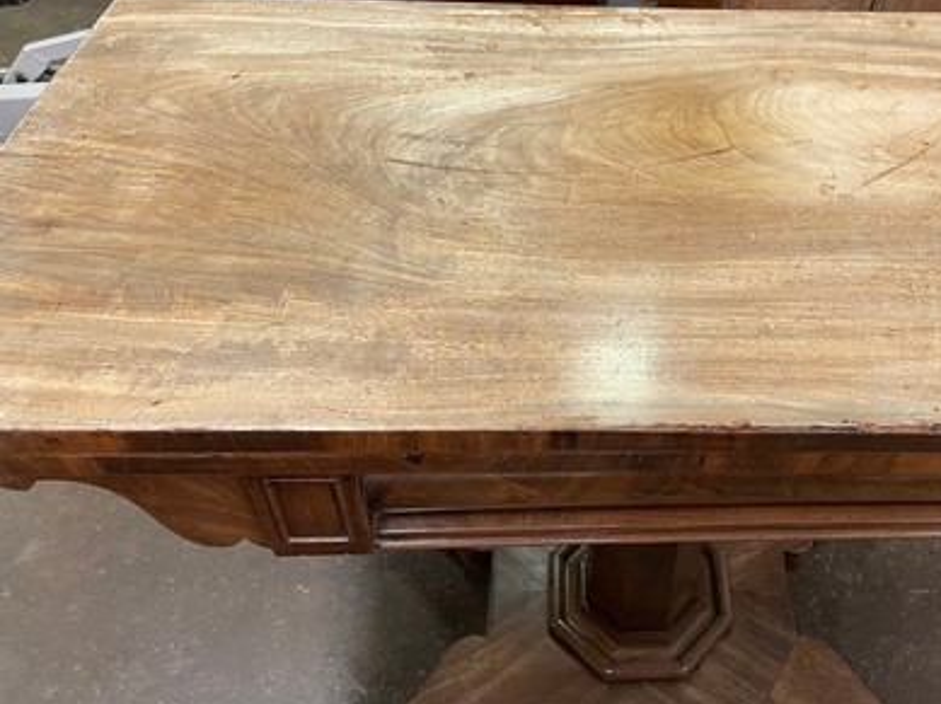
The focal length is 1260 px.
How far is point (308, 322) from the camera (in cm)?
104.5
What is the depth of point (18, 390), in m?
1.00
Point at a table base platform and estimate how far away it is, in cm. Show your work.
Pixel: (581, 690)
Edges: (441, 661), (843, 661)
Apparent span = 843 - 441 = 402 px
True span ≈ 48.5 cm
Distance from the camera = focal length · true span / apparent span = 1260 · 48.5 / 402 = 152.0 cm
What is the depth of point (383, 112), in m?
1.21
